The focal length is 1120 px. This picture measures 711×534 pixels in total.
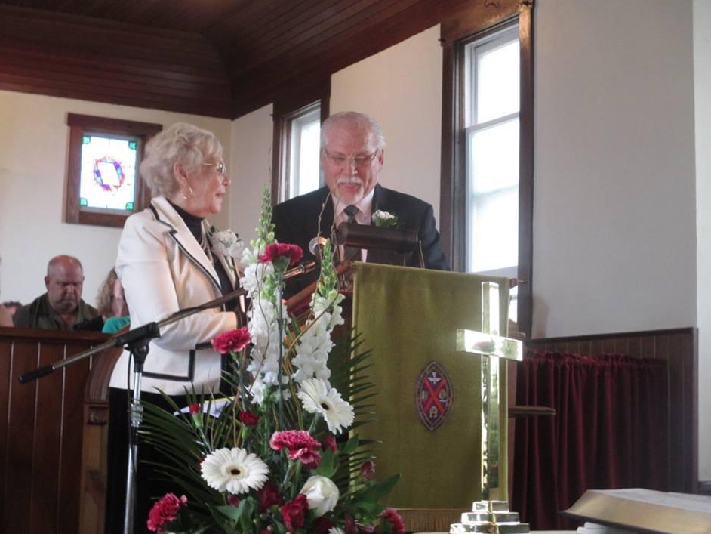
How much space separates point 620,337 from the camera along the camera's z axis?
6051 millimetres

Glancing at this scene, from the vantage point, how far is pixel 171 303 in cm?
318

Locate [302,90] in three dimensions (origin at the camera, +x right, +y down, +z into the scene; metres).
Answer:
(-0.46, -1.54, 9.74)

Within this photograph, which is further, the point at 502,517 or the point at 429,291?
the point at 429,291

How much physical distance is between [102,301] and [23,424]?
6.93 feet

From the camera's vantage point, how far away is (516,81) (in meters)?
7.42

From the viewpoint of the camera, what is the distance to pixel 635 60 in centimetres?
624

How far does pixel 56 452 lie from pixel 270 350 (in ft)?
11.8

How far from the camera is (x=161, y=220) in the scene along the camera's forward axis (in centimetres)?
335

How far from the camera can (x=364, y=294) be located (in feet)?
8.84

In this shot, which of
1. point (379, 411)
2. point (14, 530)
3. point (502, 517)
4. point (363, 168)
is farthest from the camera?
point (14, 530)

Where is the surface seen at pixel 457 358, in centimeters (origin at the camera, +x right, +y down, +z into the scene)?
(26, 23, 281)

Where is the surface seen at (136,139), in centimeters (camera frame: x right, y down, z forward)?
(-210, -122, 1072)

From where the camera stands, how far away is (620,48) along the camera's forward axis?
6369mm

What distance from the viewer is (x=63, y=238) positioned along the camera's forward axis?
10232 mm

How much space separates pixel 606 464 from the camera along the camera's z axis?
5.60 meters

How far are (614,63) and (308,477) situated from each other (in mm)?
5160

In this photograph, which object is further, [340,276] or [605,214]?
[605,214]

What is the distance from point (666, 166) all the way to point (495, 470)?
181 inches

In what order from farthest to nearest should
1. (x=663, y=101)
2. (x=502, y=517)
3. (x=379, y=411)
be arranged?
(x=663, y=101) > (x=379, y=411) > (x=502, y=517)

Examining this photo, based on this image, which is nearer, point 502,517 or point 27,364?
point 502,517

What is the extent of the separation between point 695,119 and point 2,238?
6.51 meters

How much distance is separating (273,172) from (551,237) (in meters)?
3.92
